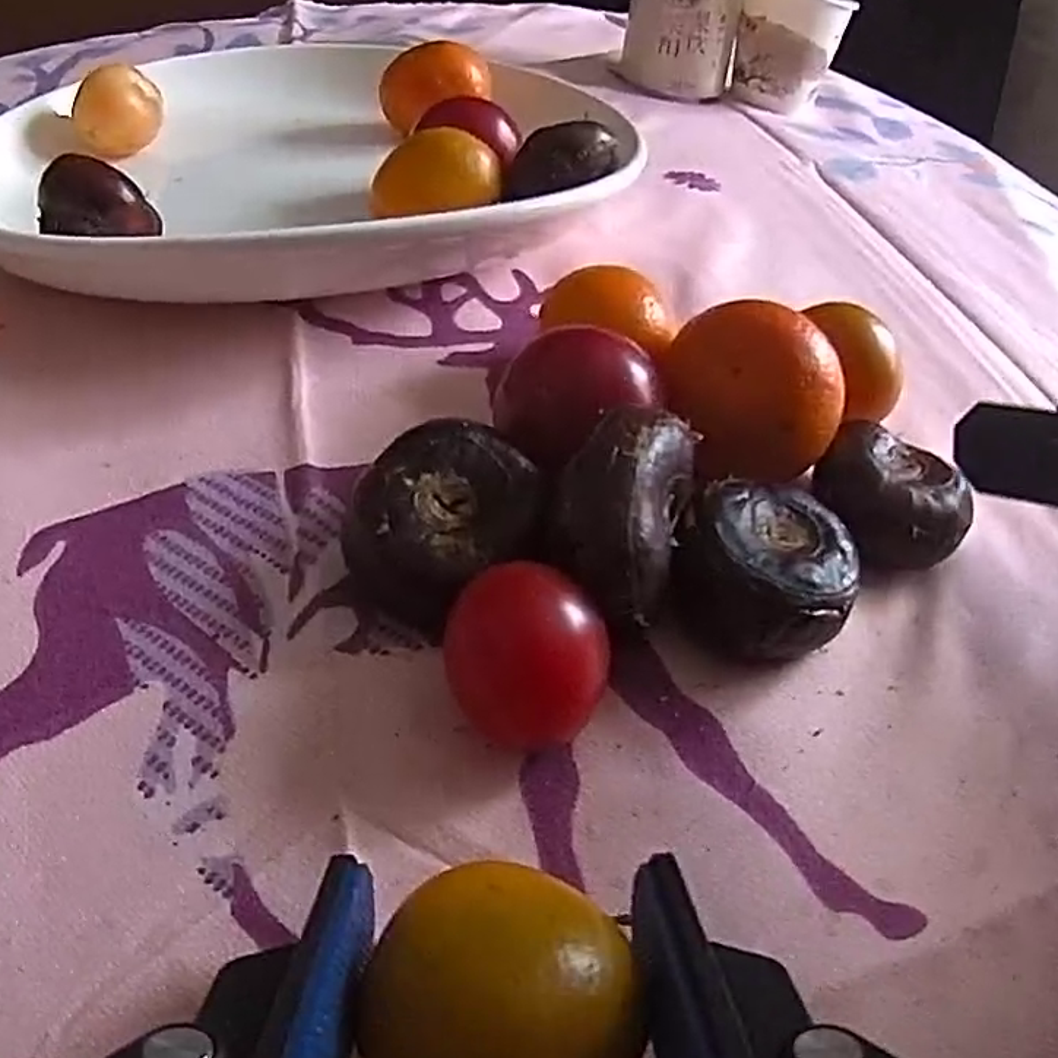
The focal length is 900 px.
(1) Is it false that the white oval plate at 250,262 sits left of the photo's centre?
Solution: No.
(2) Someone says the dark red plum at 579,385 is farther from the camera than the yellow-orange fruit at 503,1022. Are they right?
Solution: Yes.
